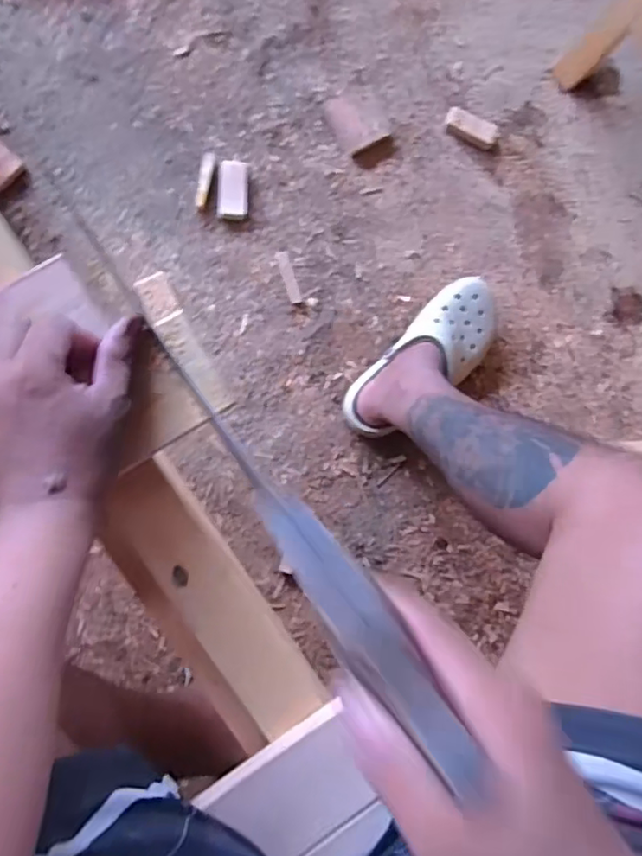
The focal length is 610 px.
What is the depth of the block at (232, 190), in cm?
84.5
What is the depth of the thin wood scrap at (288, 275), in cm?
86.6
